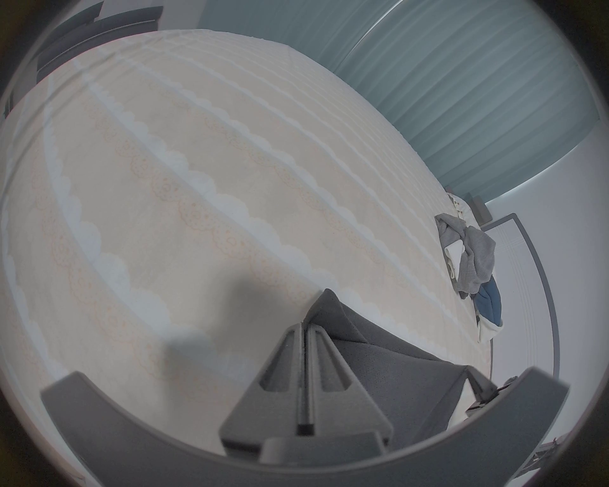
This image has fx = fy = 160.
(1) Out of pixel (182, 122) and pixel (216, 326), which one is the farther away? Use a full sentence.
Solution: Comparing pixel (216, 326) and pixel (182, 122), the more distant object is pixel (182, 122).
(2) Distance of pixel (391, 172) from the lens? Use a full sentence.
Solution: Relative to the camera, pixel (391, 172) sits at a depth of 0.307 m.
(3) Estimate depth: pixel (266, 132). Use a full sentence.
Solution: The depth of pixel (266, 132) is 0.153 m.
